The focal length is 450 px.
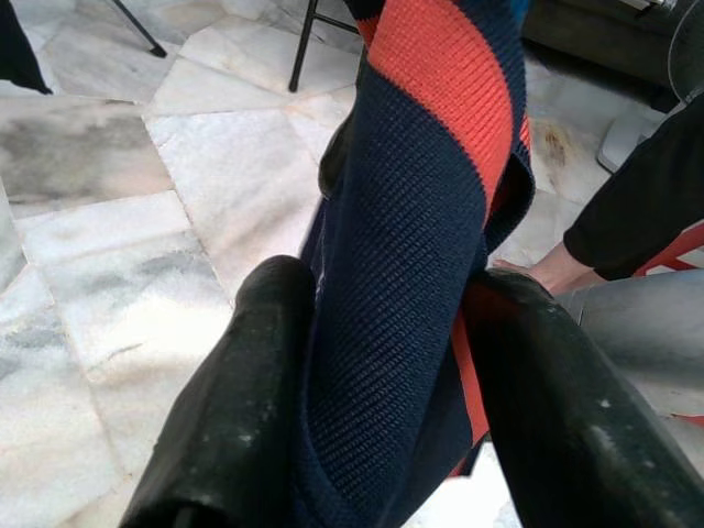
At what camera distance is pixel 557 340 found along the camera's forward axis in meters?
0.07

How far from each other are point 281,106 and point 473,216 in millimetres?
1177

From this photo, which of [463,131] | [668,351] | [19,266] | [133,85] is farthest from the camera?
[133,85]

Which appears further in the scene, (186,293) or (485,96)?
(186,293)

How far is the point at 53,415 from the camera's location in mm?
742

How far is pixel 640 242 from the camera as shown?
0.66 m

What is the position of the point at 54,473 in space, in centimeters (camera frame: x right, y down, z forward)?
(-48.1, 33.3, 70.4)

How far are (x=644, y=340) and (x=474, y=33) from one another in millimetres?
287

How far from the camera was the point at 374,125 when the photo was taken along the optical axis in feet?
0.21

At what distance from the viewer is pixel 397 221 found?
0.06 meters

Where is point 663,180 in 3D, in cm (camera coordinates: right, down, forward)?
(41.9, -11.4, 60.0)

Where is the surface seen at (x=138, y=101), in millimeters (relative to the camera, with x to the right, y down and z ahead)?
(-536, -401, 1085)

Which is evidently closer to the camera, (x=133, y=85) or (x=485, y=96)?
(x=485, y=96)

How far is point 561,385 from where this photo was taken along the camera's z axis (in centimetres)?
6.2

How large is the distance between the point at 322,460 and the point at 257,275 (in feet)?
0.13

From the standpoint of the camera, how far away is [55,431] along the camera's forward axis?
73.1 cm

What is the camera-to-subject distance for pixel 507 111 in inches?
2.53

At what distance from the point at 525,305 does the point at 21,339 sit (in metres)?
0.96

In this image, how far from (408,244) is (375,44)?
0.03 meters

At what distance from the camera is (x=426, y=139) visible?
2.41 inches

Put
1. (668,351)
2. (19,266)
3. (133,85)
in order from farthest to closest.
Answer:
(133,85) > (19,266) > (668,351)
